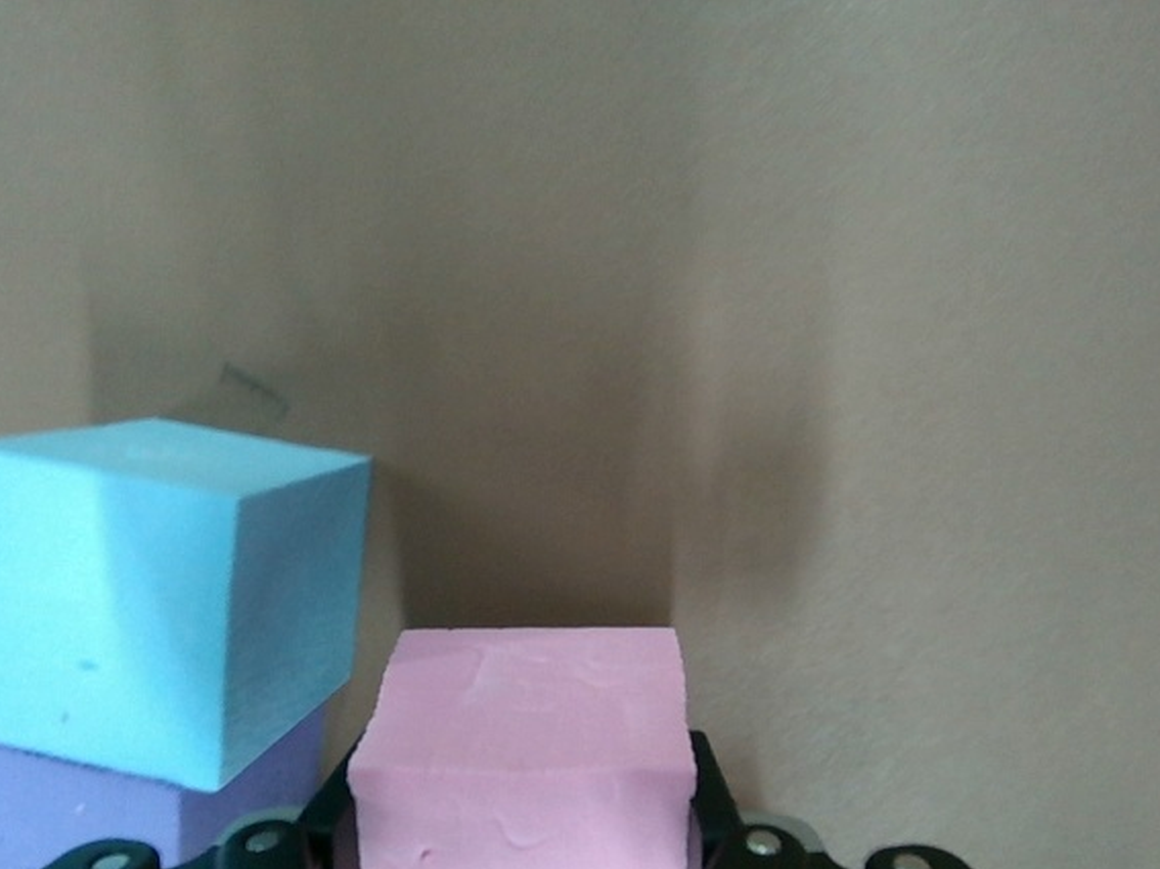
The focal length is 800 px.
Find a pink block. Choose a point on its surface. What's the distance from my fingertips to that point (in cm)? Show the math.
Where the fingertips would meet: at (533, 797), depth ≈ 16.4 cm
Pink block: at (524, 765), depth ≈ 12.8 cm
Ahead = object depth - fingertip depth = 12.8 - 16.4 = -3.6 cm
Right of the fingertips ≈ 0.1 cm
Down from the fingertips ≈ -1.9 cm
Straight-line distance = √(ahead² + right² + down²) = √((-3.6)² + 0.1² + (-1.9)²) = 4.1 cm
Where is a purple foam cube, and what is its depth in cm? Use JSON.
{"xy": [7, 810], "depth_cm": 15.4}
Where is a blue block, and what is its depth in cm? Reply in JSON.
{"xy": [152, 575], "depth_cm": 13.9}
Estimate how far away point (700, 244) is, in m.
0.176
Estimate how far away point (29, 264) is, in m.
0.204
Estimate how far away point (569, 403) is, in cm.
18.7
